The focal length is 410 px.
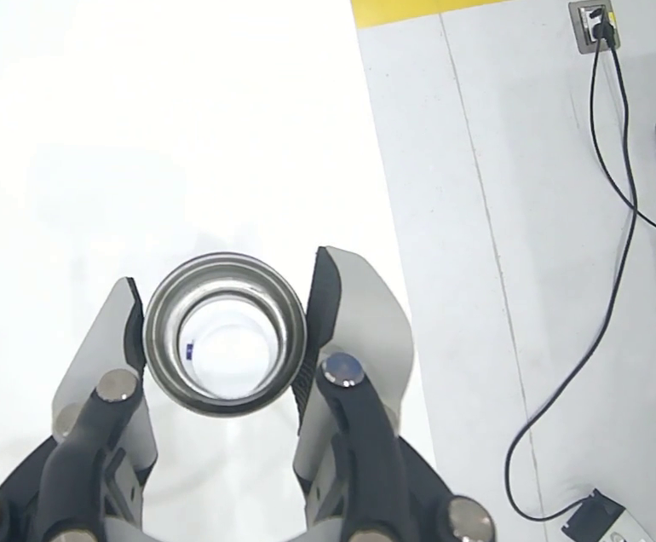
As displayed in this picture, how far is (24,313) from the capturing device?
0.535 feet

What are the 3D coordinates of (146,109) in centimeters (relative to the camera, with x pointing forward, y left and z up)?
(17.1, 8.2, 7.2)

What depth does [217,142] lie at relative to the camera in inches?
7.13

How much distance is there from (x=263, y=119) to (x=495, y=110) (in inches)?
36.14

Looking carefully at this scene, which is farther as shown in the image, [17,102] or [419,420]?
[419,420]

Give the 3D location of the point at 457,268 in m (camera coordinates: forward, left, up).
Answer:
(0.954, -0.267, -0.003)

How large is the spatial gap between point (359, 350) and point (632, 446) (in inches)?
51.33

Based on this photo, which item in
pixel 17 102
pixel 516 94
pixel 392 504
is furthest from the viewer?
pixel 516 94

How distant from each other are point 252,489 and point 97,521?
16.2 centimetres

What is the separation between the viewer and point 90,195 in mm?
167

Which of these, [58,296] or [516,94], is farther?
[516,94]

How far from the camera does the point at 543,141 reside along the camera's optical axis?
100.2cm

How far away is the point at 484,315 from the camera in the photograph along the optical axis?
97.5cm

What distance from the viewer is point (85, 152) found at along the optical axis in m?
0.165

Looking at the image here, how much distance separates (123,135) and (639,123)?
4.112 ft

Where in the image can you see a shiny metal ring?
(284, 323)

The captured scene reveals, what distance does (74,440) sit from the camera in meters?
0.067

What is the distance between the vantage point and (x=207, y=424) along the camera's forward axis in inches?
7.55
